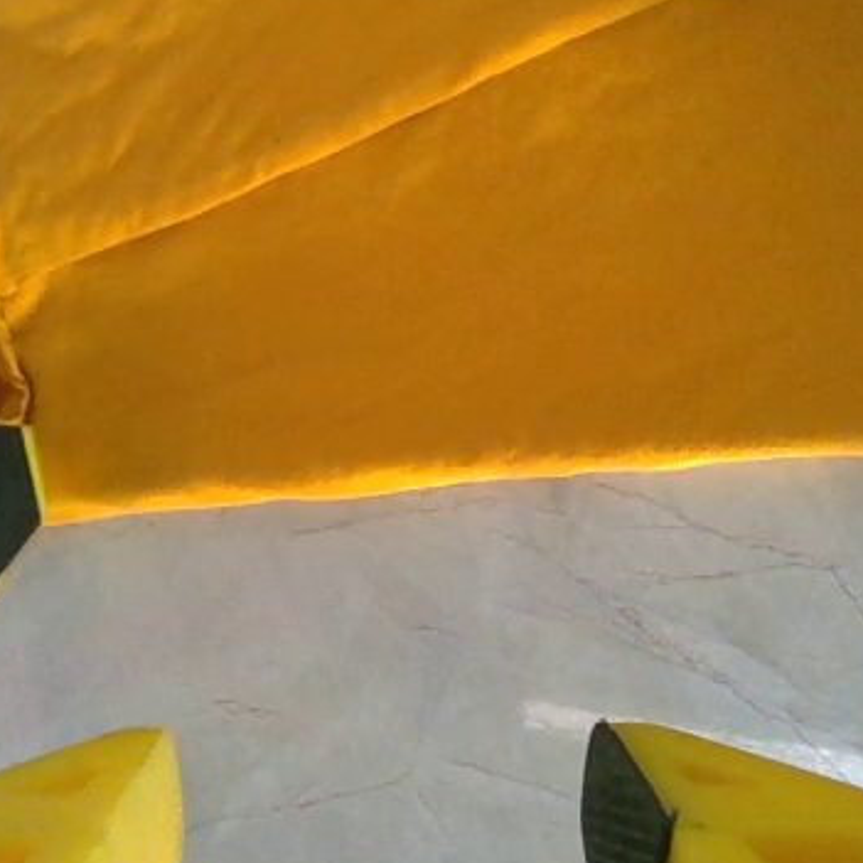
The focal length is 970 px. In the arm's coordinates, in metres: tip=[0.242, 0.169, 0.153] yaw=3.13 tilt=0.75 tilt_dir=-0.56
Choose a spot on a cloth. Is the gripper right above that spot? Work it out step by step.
Cloth: at (382, 156)
Where the gripper would land: (801, 521)
Gap right in the image ≈ -0.107 m
Gap up in the image ≈ 0.087 m
Image right, in the arm's axes = (cos(yaw), sin(yaw)) = (cos(3.13), sin(3.13)) = (-1.000, 0.012)
Image up, in the arm's axes = (-sin(yaw), cos(yaw)) = (-0.012, -1.000)
Move = gap right × image right + gap up × image up = -0.107 × (-1.000, 0.012) + 0.087 × (-0.012, -1.000) = (0.106, -0.088) m
New position = tip + move = (0.242, 0.169) + (0.106, -0.088) = (0.348, 0.081) m
Distance to move = √(0.106² + (-0.088)²) = 0.138 m
Lined up (within 0.02 m)? 0.138 ≥ 0.02, so no
